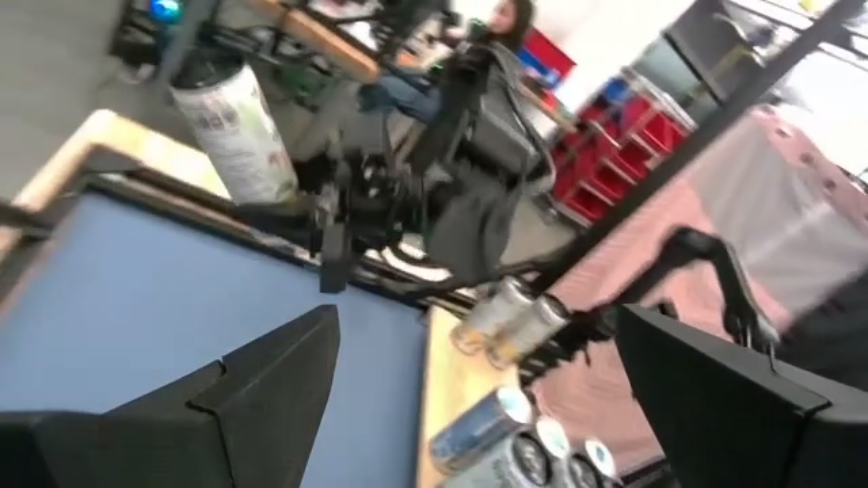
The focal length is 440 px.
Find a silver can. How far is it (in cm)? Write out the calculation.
Location: (540, 320)
Edges: (514, 318), (536, 346)
Size in the image = √((536 − 514)² + (346 − 318)²) = 36 px
Actual size ≈ 5.7 cm
Depth = focal length × actual size / size in the image = 440 × 5.7 / 36 = 69.7 cm
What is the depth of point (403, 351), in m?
0.725
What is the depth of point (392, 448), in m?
0.581
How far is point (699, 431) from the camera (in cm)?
7.8
